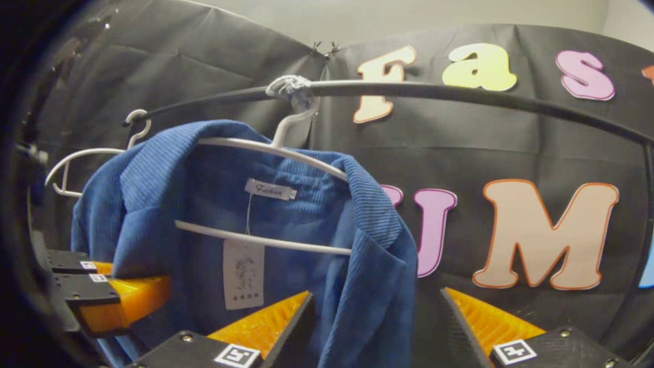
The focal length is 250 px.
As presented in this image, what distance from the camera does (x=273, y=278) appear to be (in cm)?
22.4

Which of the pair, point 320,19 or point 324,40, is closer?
point 320,19

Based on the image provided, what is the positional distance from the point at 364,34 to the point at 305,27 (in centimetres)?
32.2

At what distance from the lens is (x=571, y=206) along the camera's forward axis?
313 mm

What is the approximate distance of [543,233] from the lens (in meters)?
0.350

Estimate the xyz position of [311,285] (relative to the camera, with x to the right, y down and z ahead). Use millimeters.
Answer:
(-20, 122, 238)

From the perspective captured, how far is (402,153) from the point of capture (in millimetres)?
676

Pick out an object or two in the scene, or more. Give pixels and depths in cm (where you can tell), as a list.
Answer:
- paper tag [242,272]: 20.5 cm
- rail [463,94]: 18.0 cm
- jacket [149,197]

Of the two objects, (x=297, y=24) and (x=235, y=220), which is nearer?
(x=235, y=220)

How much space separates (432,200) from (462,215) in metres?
0.089

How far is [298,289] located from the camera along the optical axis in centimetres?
23.3

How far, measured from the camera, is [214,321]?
174mm

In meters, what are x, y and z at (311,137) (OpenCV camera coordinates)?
(-0.067, -0.221, 0.986)

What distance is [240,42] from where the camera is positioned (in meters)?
0.781

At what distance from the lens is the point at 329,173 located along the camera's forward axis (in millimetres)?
250

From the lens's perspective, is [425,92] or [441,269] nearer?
[425,92]

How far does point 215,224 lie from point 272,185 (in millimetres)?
71

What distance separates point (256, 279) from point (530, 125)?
67.5cm
